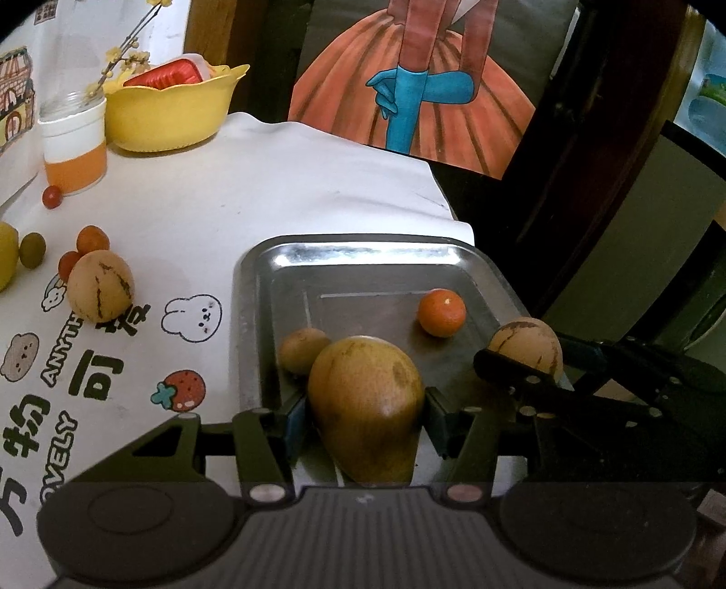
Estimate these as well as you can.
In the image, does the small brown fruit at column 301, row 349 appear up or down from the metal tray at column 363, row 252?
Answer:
down
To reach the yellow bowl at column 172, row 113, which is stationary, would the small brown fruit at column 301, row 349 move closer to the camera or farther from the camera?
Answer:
farther
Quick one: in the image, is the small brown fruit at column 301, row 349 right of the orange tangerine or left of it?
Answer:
left
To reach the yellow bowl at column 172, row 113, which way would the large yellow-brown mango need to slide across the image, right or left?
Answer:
left
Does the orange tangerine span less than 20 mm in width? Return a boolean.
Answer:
false
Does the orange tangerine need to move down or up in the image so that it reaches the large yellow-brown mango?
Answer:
down
